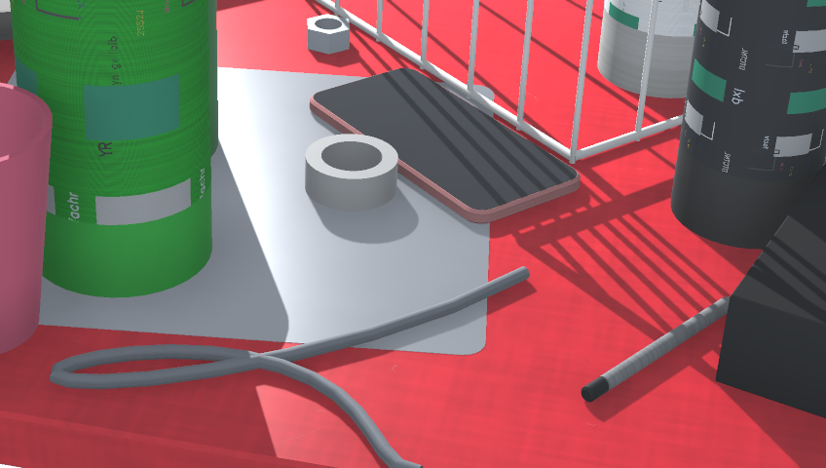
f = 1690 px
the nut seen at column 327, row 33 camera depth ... 102 cm
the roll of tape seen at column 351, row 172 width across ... 5 cm
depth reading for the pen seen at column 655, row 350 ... 77 cm
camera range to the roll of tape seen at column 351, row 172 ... 87 cm
